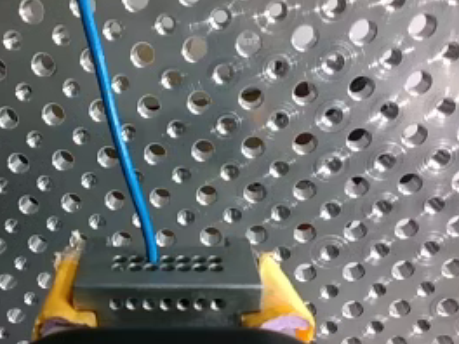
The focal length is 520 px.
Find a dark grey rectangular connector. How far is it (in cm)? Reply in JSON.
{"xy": [193, 291], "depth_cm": 11.2}
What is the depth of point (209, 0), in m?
0.190
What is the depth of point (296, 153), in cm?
21.1
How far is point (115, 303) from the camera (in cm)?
11.6
